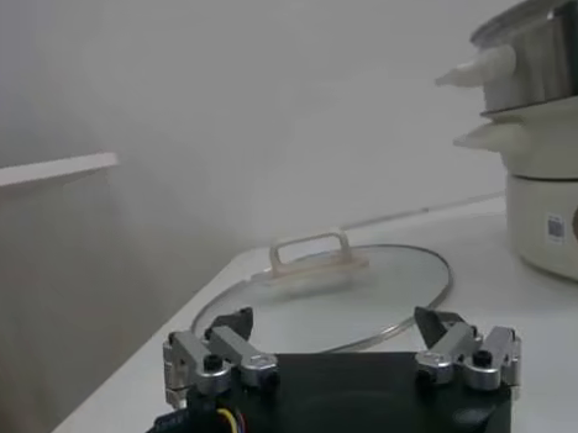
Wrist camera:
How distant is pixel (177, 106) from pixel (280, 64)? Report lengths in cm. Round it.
22
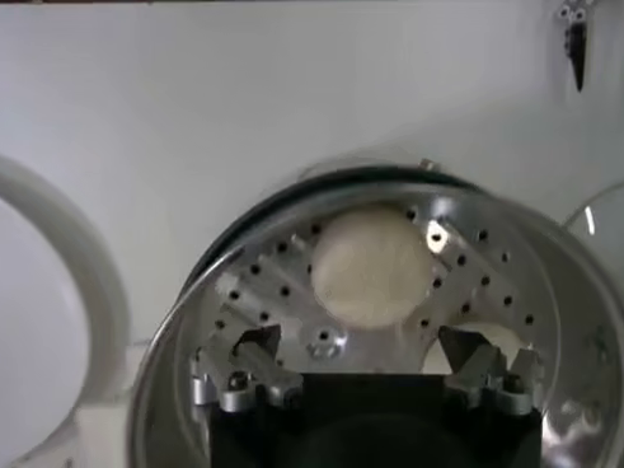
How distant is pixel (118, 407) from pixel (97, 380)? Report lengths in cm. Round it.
4
